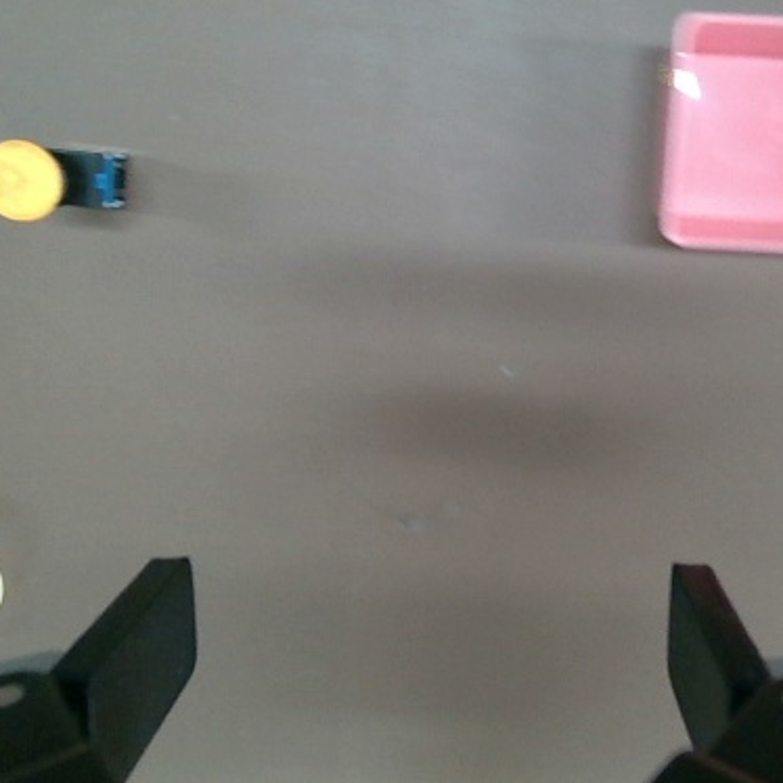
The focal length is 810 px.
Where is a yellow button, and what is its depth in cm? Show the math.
Location: (19, 176)
Endpoints: (20, 141), (20, 220)
Span in the image = 220 − 141 = 79 px
Actual span ≈ 3.8 cm
Distance from the camera = focal length × actual span ÷ span in the image = 810 × 3.8 ÷ 79 = 39.0 cm
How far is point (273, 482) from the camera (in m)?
0.490
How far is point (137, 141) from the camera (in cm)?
45.8
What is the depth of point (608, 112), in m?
0.455
